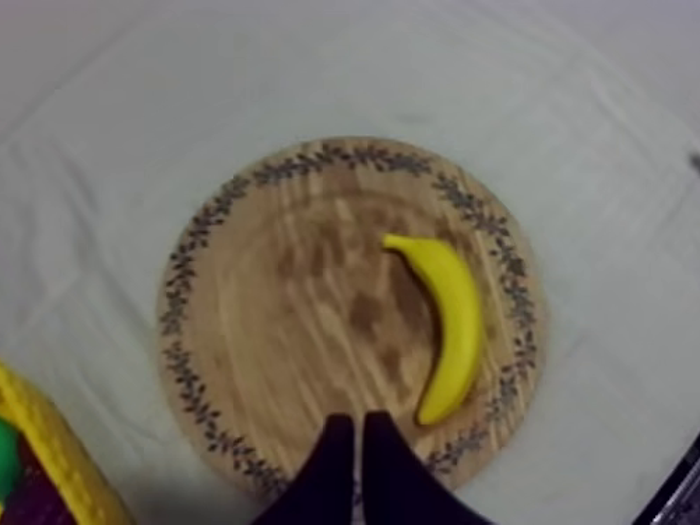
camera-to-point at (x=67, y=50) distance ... 49.0 centimetres.
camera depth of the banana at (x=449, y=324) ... 42.0 centimetres.
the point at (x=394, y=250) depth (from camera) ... 46.5 centimetres.
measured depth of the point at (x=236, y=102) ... 52.8 centimetres.
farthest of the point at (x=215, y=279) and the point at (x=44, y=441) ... The point at (x=215, y=279).
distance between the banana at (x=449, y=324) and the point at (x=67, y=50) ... 47.5 centimetres.
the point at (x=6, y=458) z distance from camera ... 37.2 centimetres.
